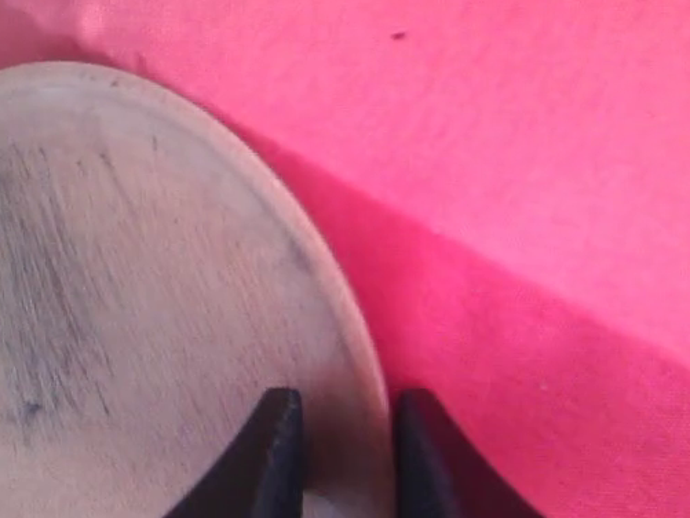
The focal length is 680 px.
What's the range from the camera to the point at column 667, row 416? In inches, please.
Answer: 4.1 inches
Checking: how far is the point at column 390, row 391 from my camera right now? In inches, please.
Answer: 4.7 inches
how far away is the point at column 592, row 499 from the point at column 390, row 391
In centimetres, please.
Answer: 3.7 centimetres
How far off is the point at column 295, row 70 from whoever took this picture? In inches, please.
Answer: 4.8 inches
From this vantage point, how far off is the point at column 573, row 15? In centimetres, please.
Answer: 10.3 centimetres
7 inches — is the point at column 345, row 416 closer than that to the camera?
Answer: yes
